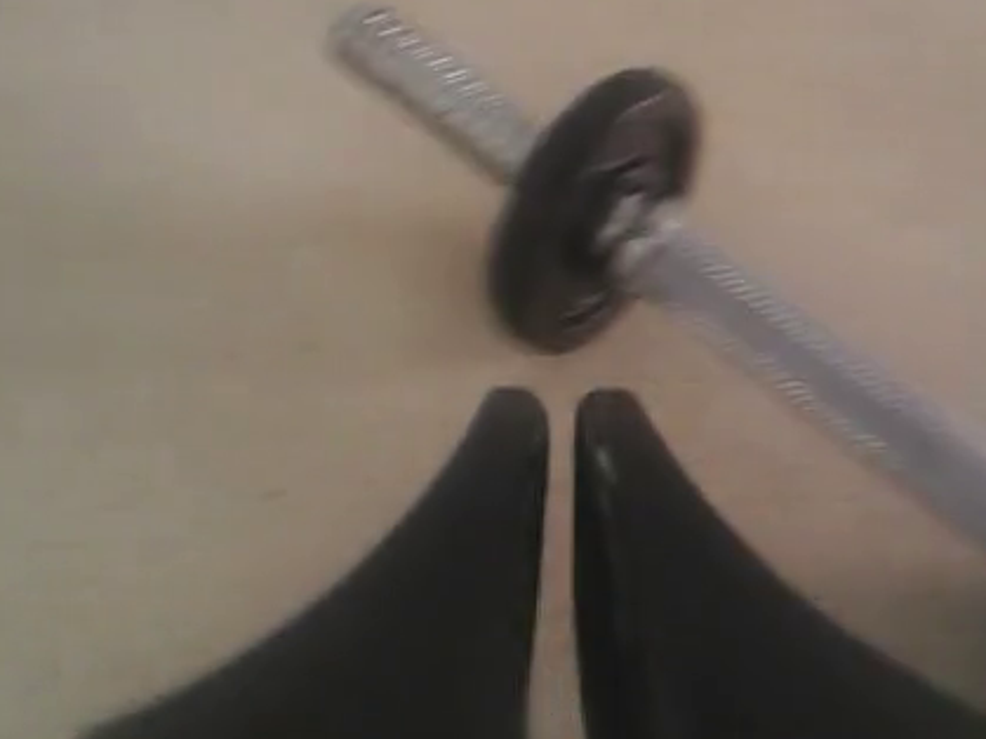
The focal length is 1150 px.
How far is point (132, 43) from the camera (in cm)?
40.1
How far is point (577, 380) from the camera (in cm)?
35.3
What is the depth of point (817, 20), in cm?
47.1
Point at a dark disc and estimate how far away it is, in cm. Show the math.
Position in the image: (622, 144)
Opposite edges: (517, 335), (664, 72)
Apparent span = sqrt((664 - 517)**2 + (335 - 72)**2) = 301 px
True span ~ 7.9 cm
Distance = focal length * true span / apparent span = 1150 * 7.9 / 301 = 30.2 cm
